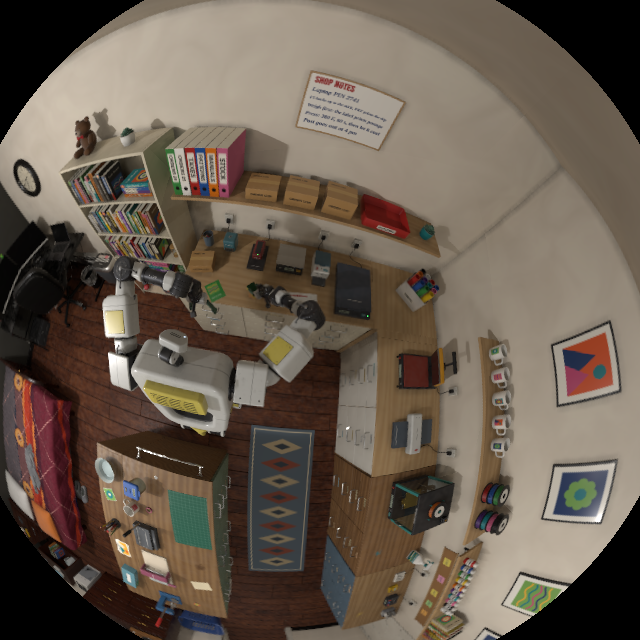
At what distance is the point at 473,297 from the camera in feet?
4.466

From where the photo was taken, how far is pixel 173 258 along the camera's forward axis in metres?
1.437

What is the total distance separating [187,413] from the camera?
89.5 cm

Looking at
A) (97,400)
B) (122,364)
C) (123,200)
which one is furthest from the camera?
(97,400)

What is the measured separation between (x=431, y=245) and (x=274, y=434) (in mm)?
2043

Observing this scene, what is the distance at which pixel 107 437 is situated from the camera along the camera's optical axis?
130.3 centimetres

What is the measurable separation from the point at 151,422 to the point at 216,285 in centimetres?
159.4

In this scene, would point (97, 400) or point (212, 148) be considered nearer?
point (212, 148)

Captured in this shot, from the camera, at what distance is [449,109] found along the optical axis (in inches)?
21.66

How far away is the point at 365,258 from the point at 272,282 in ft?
2.676

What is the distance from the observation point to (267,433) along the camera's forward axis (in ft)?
6.117

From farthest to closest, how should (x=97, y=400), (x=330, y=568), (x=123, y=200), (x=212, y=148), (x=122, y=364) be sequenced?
(x=97, y=400)
(x=330, y=568)
(x=123, y=200)
(x=212, y=148)
(x=122, y=364)

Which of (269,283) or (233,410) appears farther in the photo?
(233,410)

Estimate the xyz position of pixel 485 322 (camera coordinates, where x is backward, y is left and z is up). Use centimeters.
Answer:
(-122.5, -114.7, -1.7)

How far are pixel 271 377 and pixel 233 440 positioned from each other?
4.873 ft

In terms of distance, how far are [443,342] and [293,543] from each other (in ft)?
8.371

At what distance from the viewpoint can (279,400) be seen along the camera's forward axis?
2009mm

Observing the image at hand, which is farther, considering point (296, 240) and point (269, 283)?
point (296, 240)

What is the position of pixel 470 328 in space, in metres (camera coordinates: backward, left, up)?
(-1.359, -1.109, -0.063)

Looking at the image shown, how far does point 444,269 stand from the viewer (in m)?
1.716

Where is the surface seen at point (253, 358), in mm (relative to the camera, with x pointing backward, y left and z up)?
(-2080, 656, -380)

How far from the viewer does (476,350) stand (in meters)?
1.271

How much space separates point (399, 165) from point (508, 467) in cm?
185.5
